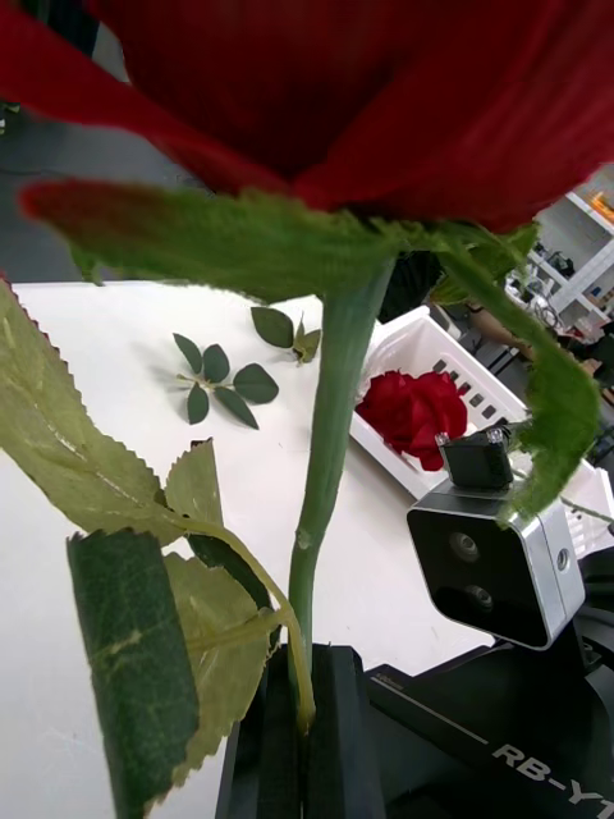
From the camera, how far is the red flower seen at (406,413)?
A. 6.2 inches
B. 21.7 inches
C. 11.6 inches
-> B
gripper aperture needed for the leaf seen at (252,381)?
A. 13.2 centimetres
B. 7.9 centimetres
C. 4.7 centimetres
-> C
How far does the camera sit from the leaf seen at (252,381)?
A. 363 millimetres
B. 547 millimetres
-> B
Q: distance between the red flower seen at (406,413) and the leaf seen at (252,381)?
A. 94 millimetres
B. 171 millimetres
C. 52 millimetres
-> B
